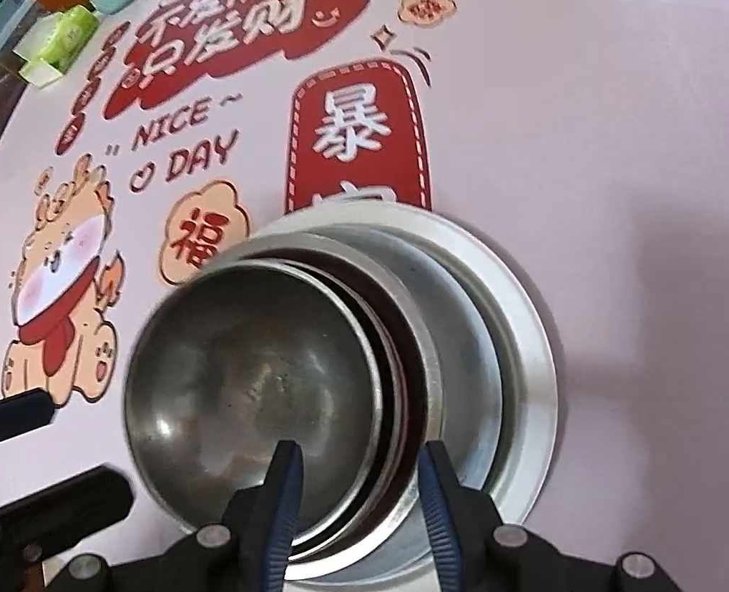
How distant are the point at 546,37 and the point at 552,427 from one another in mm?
281

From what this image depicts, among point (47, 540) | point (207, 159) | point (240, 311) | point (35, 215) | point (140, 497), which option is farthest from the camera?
point (35, 215)

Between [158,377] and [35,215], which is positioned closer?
[158,377]

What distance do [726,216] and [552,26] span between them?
0.194 meters

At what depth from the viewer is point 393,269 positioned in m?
0.192

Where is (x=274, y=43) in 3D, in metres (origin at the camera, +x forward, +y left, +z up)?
(0.355, 0.082, 0.238)

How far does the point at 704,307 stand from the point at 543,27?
0.239 metres

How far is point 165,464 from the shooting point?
6.24 inches

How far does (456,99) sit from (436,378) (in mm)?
207

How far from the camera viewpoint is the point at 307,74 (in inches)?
12.82

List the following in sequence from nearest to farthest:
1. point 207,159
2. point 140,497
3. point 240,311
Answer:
1. point 240,311
2. point 140,497
3. point 207,159

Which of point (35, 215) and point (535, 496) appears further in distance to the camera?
point (35, 215)

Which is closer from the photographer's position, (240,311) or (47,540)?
(47,540)

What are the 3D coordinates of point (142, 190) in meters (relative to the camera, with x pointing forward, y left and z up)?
(0.342, 0.193, 0.097)

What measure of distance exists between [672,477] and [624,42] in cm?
30.6

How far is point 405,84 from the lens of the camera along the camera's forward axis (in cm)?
29.2

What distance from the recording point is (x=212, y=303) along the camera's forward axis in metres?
0.171

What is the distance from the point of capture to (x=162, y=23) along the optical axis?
458 mm

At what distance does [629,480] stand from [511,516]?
67 mm

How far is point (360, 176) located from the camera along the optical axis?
276 millimetres

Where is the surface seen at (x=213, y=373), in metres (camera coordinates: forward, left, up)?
(0.167, 0.061, -0.030)

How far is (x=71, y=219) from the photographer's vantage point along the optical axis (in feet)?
1.217

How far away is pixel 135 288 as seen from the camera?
308 millimetres
